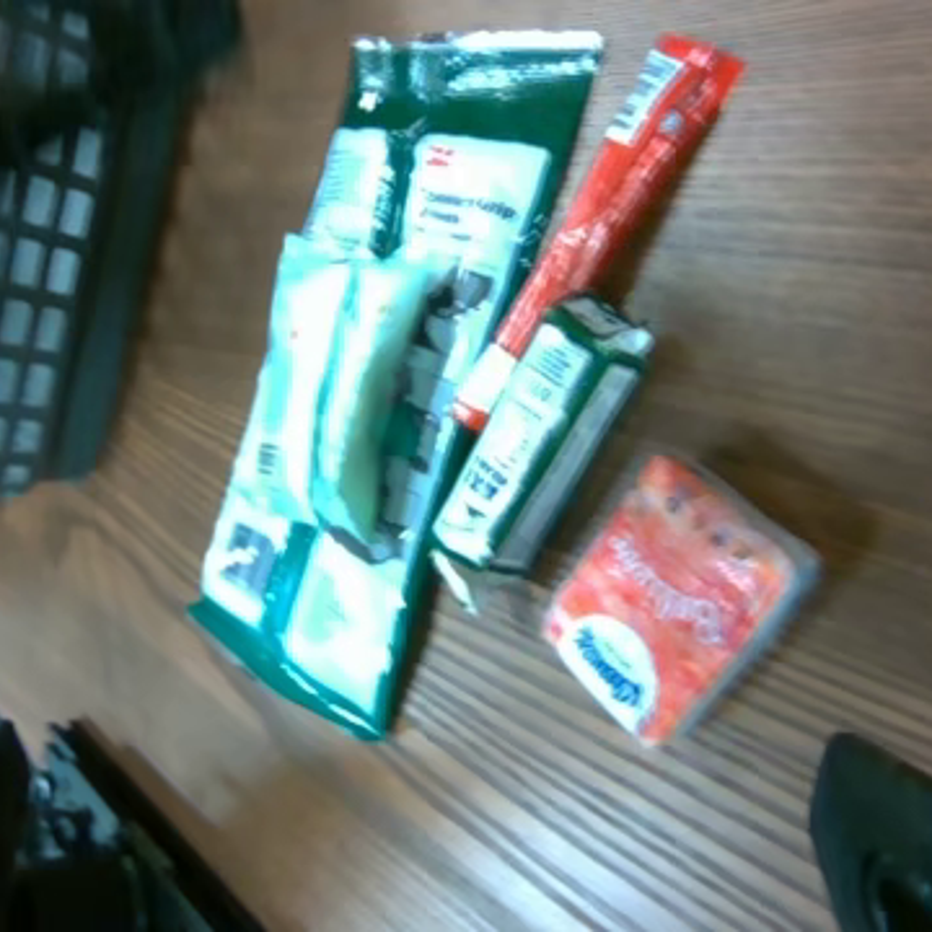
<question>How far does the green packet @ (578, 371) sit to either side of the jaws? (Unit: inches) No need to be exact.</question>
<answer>2 inches to the right</answer>
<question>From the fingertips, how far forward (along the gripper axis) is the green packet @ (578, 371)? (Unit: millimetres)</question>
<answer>about 188 millimetres</answer>
